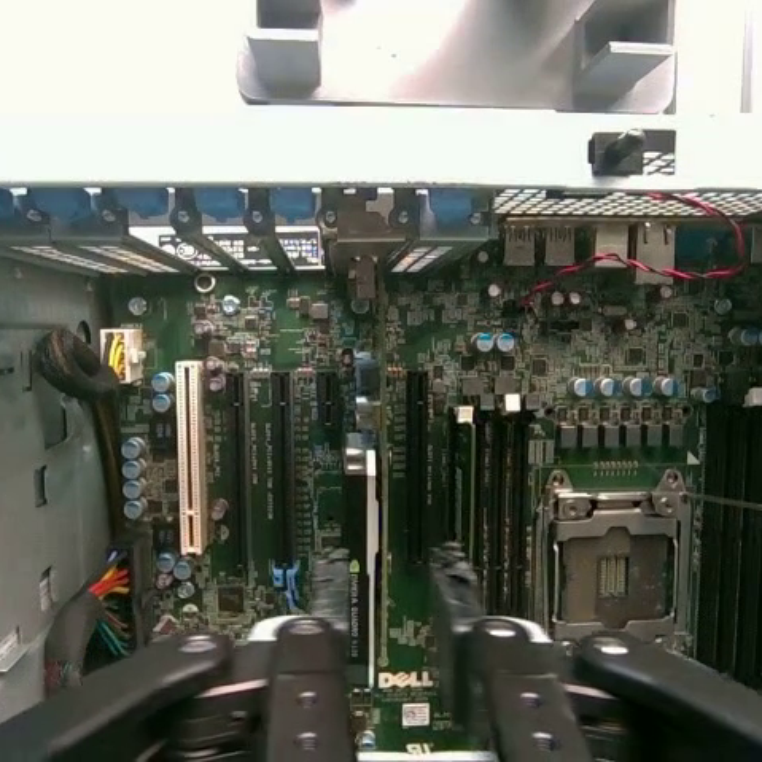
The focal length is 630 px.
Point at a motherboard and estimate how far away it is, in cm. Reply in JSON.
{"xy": [509, 408], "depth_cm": 27.3}
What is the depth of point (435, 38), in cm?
29.1
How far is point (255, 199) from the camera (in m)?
0.17
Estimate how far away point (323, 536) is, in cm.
29.3
